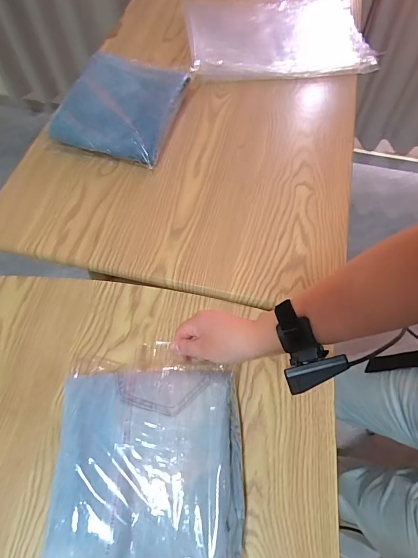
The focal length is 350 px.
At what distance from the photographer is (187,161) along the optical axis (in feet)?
2.054

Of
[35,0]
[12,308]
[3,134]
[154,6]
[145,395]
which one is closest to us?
[145,395]

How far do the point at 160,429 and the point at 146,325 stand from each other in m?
0.157

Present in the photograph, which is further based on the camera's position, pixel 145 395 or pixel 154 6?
pixel 154 6

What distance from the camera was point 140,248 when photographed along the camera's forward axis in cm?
55.0

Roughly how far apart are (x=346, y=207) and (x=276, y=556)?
1.644ft

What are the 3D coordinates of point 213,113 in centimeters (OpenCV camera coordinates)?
(0.9, -32.9, 70.0)

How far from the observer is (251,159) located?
65.0 cm

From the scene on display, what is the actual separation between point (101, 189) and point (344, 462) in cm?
85.8

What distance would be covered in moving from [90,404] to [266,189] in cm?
44.0

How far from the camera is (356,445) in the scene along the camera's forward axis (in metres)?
1.101

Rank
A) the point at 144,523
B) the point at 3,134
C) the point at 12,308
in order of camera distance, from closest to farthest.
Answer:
the point at 144,523 → the point at 12,308 → the point at 3,134

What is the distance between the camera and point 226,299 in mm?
522

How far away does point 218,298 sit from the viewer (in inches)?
20.64

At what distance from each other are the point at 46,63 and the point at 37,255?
1.317 meters

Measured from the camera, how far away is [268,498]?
1.321 feet

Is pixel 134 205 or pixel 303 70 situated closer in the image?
pixel 134 205

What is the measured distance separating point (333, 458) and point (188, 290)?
289mm

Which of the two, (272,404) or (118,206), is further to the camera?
(118,206)

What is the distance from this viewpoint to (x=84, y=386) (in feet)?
1.344

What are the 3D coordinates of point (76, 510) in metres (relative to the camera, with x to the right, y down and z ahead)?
(-0.133, 0.231, 0.350)

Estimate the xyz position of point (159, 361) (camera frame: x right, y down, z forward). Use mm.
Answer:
(-66, 109, 465)

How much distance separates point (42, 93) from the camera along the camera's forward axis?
159.7cm
